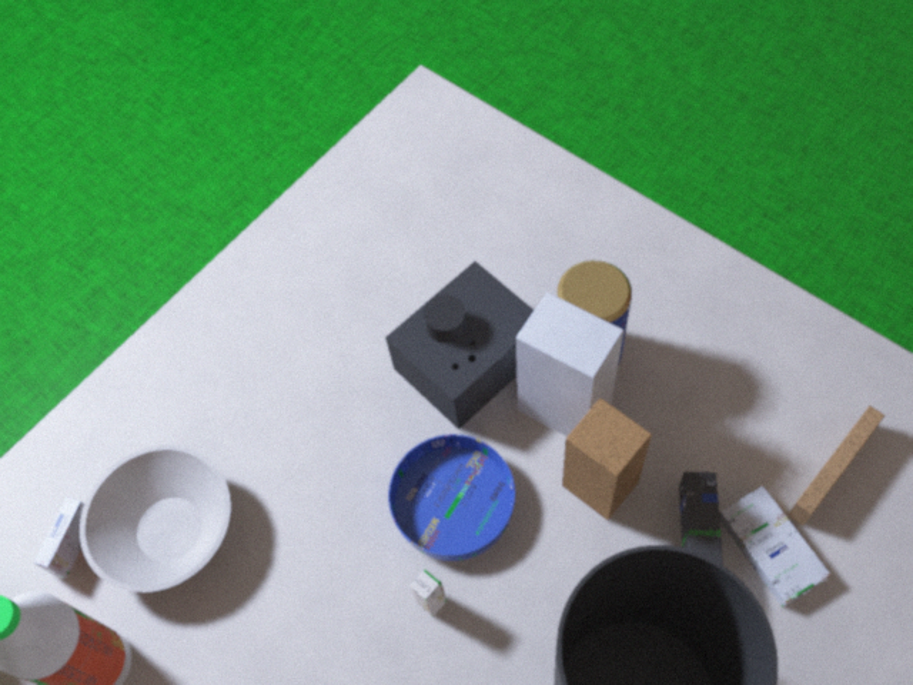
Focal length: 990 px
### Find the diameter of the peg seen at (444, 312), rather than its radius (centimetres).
3.8

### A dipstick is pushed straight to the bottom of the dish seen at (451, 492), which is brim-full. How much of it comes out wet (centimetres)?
2.4

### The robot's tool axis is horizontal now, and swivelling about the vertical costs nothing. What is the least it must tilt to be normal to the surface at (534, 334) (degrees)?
90

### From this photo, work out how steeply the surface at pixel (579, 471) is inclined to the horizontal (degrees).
90

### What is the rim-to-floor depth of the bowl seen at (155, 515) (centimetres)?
3.9

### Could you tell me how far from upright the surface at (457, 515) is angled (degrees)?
90

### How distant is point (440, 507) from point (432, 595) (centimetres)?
10.8

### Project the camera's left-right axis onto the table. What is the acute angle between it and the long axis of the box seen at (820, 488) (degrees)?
49

